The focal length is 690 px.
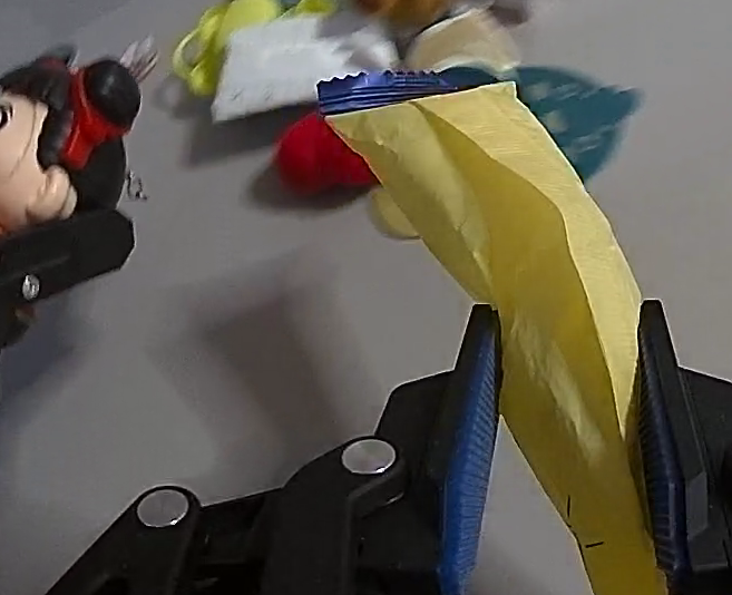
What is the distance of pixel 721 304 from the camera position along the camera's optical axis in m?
0.185

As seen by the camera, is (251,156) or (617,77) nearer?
(617,77)

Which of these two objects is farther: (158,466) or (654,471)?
(158,466)

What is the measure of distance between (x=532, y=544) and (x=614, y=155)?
0.457 feet

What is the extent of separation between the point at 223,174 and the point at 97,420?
0.385ft

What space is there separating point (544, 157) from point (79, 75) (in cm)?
13.0

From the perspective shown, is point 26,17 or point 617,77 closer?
point 617,77

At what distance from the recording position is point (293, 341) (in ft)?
0.758

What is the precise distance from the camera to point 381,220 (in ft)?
0.810

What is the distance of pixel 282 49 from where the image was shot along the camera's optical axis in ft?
0.897

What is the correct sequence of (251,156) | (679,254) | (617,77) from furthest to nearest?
(251,156), (617,77), (679,254)

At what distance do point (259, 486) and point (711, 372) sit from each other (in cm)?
13.8

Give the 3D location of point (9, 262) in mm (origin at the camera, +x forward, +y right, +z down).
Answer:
(158, -92, -4)

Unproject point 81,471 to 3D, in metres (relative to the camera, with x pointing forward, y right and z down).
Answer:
(0.230, -0.106, 0.066)

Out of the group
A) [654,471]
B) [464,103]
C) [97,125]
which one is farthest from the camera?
[97,125]

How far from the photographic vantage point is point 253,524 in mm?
83

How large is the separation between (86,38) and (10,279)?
13.11 inches

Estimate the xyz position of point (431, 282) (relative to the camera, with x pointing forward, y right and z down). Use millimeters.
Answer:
(226, 22, -5)

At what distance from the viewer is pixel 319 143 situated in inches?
9.62

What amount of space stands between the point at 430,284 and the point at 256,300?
0.065 metres

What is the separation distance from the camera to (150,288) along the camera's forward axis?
10.51 inches

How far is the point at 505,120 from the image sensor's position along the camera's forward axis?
126mm

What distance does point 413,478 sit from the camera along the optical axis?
0.084m
